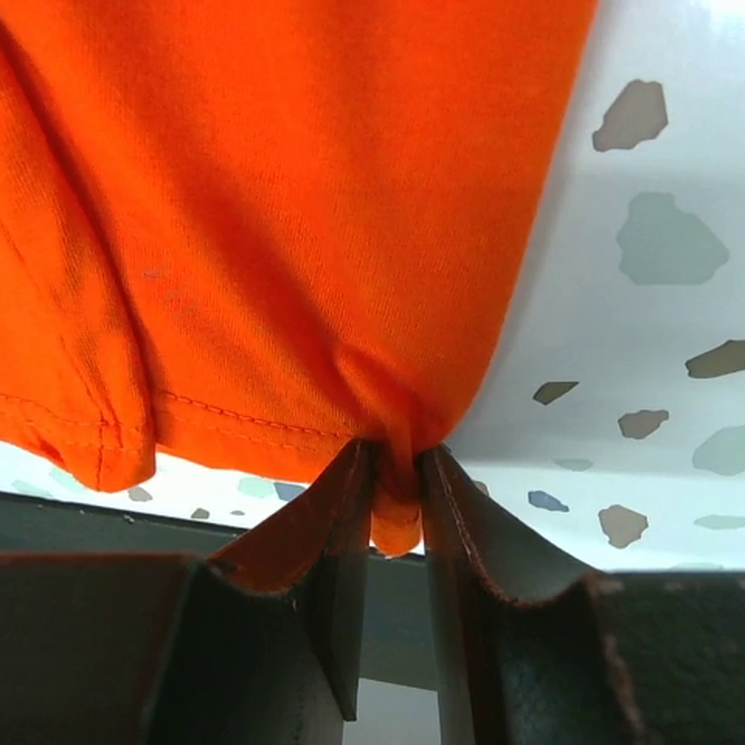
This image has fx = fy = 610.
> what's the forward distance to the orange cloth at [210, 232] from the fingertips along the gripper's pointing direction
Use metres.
0.005 metres
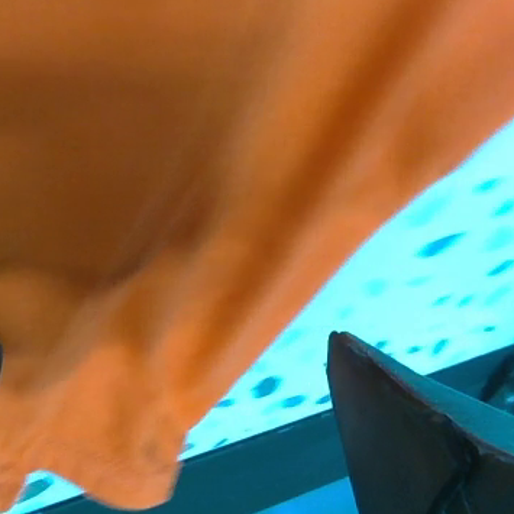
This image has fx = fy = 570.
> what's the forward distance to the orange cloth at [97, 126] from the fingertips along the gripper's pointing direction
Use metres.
0.019 metres
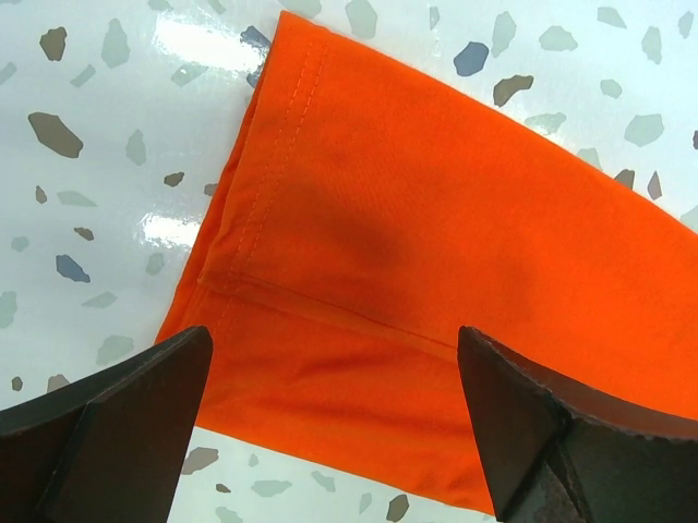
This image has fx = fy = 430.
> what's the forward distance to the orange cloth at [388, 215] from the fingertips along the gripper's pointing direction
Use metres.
0.060 metres
